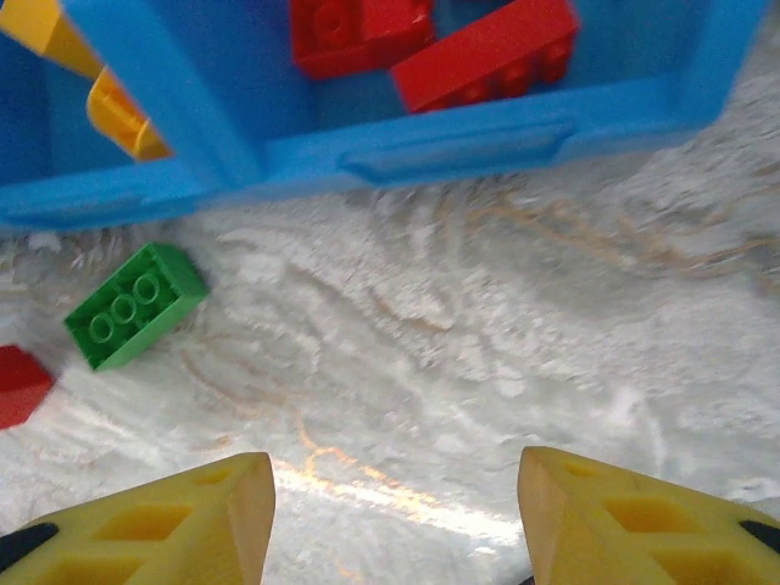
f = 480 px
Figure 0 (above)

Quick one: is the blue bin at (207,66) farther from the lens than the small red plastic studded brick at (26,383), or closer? Closer
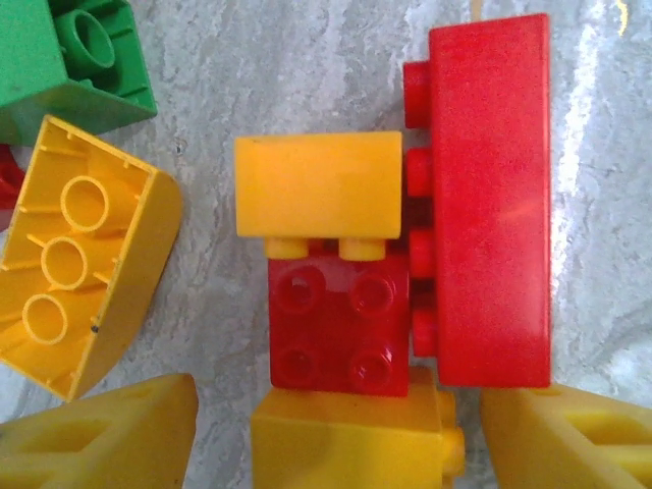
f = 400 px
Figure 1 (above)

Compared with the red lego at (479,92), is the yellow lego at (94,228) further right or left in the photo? Left
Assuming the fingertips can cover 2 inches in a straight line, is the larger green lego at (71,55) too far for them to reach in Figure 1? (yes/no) Yes
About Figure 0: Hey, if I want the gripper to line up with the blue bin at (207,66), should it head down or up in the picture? Up
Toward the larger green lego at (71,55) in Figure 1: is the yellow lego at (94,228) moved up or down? Up
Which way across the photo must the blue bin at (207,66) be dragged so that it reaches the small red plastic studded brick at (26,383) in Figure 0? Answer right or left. Left
